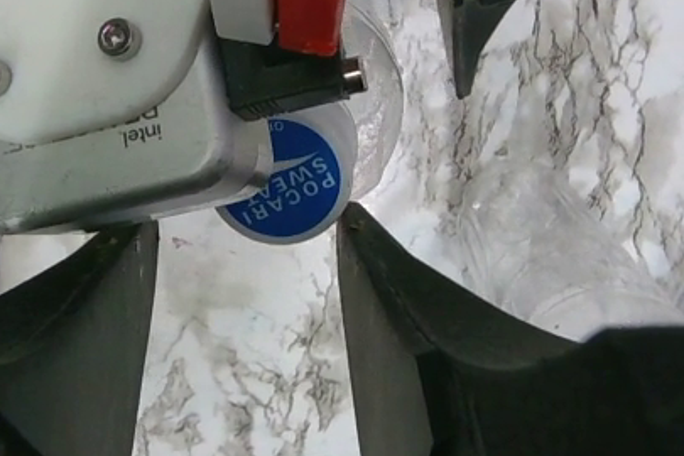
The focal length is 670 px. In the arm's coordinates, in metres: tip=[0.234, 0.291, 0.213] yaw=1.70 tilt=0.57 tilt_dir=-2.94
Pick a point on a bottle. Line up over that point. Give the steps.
Bottle: pixel (541, 257)
Spot straight below the gripper: (280, 51)
Offset right in the picture ≈ 0.143 m
Offset up in the picture ≈ -0.115 m
Picture right, in the arm's axes = (cos(yaw), sin(yaw)) = (cos(1.70), sin(1.70)) = (-0.129, 0.992)
Picture up, in the arm's axes = (-sin(yaw), cos(yaw)) = (-0.992, -0.129)
Move = offset right * picture right + offset up * picture up = 0.143 * (-0.129, 0.992) + (-0.115) * (-0.992, -0.129) = (0.096, 0.157) m
Goal = tip + move = (0.234, 0.291) + (0.096, 0.157) = (0.330, 0.448) m
Distance to move = sqrt(0.096^2 + 0.157^2) = 0.184 m
Lined up before the move (within 0.02 m)? 0.184 >= 0.02, so no
